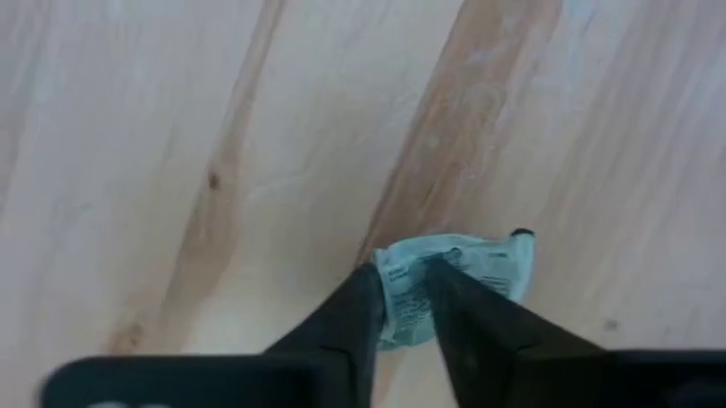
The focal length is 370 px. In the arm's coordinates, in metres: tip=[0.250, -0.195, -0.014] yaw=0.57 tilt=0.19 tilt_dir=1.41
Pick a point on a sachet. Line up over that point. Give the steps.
Sachet: pixel (411, 292)
Where the gripper would land: (399, 271)
Offset right in the image ≈ 0.000 m
Offset up in the image ≈ -0.001 m
Image right, in the arm's axes = (cos(yaw), sin(yaw)) = (cos(0.57), sin(0.57)) = (0.842, 0.540)
Image up, in the arm's axes = (-sin(yaw), cos(yaw)) = (-0.540, 0.842)
Move = offset right × image right + offset up × image up = 0.000 × (0.842, 0.540) + (-0.001) × (-0.540, 0.842) = (0.001, -0.001) m
Target = tip + move = (0.250, -0.195) + (0.001, -0.001) = (0.251, -0.196) m
Length of the move = √(0.001² + (-0.001)²) = 0.001 m
Lined up to begin with (within 0.02 m)? 0.001 < 0.02, so yes
